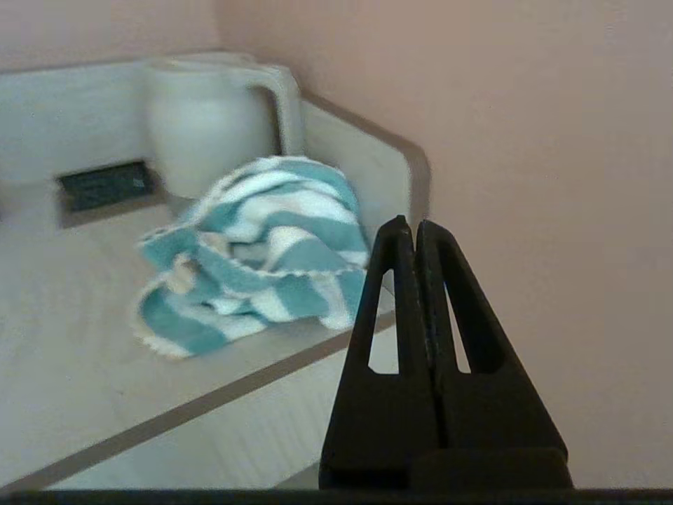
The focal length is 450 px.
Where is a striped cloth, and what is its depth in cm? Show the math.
Pixel: (259, 257)
Opposite edges: (158, 269), (361, 233)
Size in pixels = √((361 - 158)² + (269 - 233)²) = 206 px
Physical size ≈ 18.3 cm
Distance = focal length · physical size / size in pixels = 450 · 18.3 / 206 = 40.0 cm
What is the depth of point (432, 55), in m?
0.331
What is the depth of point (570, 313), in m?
0.303
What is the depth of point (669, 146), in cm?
22.1
